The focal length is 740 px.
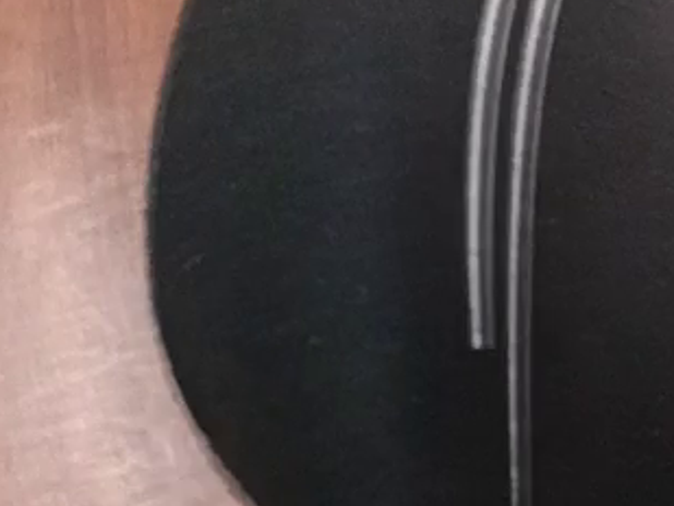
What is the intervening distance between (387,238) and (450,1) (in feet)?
0.126

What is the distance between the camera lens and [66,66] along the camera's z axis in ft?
0.353

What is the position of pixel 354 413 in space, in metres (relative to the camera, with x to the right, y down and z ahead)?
(0.002, 0.021, 0.094)

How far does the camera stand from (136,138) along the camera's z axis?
0.344ft

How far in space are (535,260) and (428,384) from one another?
23 mm

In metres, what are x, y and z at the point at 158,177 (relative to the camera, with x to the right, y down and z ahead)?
(-0.025, -0.011, 0.103)

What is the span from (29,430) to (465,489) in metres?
0.061

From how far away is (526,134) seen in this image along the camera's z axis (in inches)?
4.07

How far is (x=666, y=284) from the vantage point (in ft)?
0.323

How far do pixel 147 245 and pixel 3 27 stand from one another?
0.046 m

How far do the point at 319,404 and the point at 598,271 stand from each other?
1.68 inches

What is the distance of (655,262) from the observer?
9.9 centimetres

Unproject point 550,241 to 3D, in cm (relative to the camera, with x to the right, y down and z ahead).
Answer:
(3.0, -0.2, 10.0)

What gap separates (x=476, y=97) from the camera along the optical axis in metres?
0.104

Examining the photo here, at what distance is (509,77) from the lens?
0.345 feet

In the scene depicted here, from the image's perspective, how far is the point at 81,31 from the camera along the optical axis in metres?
0.109

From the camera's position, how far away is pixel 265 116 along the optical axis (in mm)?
103
